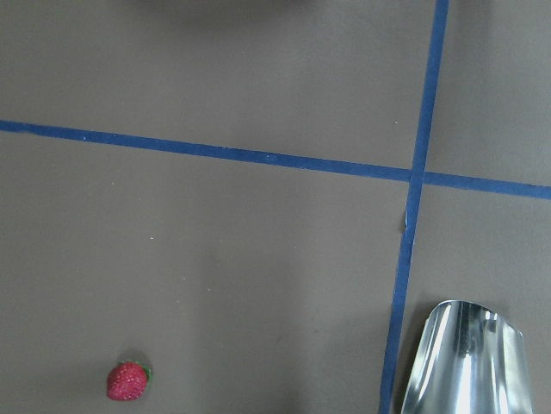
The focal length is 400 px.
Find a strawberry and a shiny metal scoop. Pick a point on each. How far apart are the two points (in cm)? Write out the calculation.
Strawberry: pixel (129, 379), depth ≈ 32.7 cm
Shiny metal scoop: pixel (469, 370), depth ≈ 31.3 cm
Gap across the image ≈ 27.3 cm
Depth gap = 32.7 − 31.3 = 1.4 cm
Total distance = √(gap across the image² + depth gap²) = √(27.3² + 1.4²) = 27.3 cm
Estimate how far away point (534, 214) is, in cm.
31.5
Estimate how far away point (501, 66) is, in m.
0.317
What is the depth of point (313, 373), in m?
0.333
